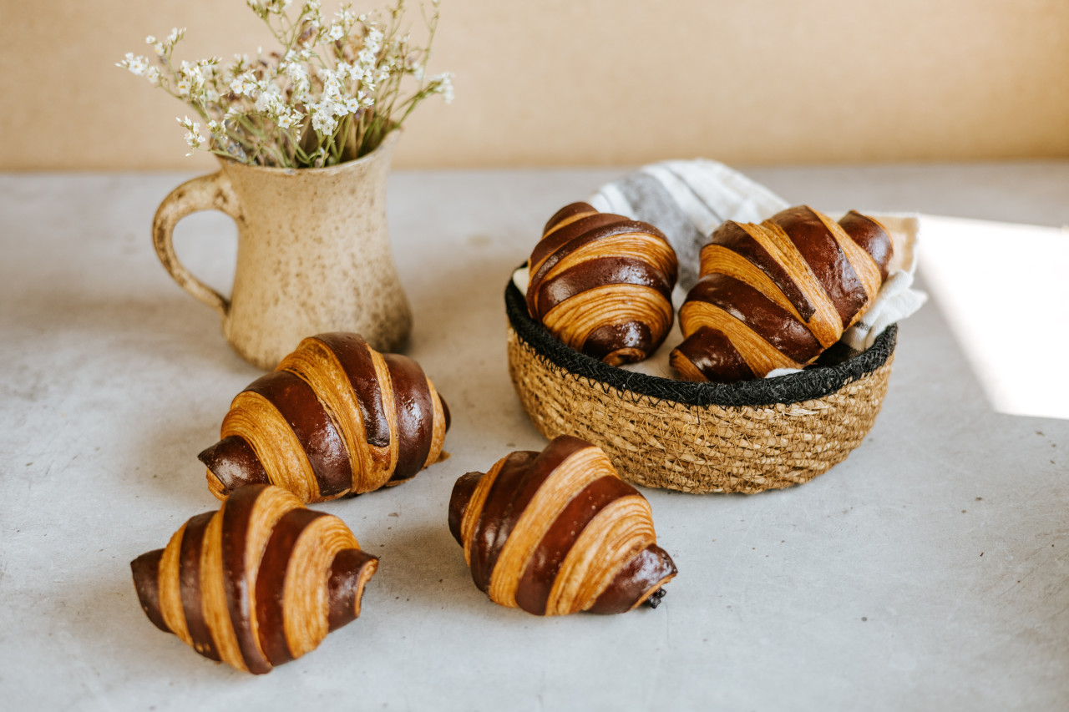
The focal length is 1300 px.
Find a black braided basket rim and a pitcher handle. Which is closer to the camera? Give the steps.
Black braided basket rim: at (687, 388), depth ~ 65.7 cm
Pitcher handle: at (183, 208), depth ~ 77.0 cm
Comparison: 65.7 < 77.0
Closer to the camera: black braided basket rim
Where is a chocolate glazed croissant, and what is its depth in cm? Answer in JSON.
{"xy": [329, 422], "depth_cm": 65.7}
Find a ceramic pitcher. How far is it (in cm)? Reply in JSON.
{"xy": [298, 254], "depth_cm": 76.6}
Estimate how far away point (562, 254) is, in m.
0.698
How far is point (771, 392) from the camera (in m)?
0.656
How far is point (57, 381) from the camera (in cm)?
80.4
